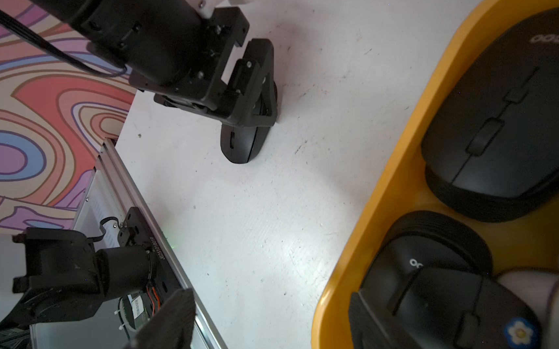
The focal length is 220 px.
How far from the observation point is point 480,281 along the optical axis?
0.347 ft

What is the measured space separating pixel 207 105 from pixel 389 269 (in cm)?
16.7

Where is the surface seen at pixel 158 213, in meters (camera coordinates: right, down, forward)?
(-0.190, 0.058, 0.343)

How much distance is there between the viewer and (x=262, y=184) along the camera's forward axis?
9.69 inches

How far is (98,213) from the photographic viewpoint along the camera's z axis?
446mm

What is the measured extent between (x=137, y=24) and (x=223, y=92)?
6.2 cm

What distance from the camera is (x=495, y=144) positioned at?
105mm

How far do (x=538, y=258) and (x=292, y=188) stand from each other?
17.3 cm

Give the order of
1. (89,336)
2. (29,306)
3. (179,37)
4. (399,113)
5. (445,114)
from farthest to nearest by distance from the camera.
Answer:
(89,336), (29,306), (399,113), (179,37), (445,114)

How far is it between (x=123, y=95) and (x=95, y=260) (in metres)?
0.33

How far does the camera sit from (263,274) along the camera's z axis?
230mm

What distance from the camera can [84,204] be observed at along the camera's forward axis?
1.609ft

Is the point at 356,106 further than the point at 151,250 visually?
No

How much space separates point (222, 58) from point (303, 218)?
0.477 feet

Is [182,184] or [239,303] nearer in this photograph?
[239,303]

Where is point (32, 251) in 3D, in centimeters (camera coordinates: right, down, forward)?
(-25.2, 7.4, 22.0)

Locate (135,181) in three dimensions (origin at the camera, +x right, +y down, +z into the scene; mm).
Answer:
(-258, 12, 393)

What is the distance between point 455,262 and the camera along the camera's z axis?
4.99 inches

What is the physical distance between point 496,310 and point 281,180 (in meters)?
0.17

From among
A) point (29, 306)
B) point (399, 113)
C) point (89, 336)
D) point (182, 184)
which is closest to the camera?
point (399, 113)

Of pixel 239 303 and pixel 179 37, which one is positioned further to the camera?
pixel 239 303

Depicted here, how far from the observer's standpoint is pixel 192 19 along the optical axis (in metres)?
0.16

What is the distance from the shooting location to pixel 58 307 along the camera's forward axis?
0.22m
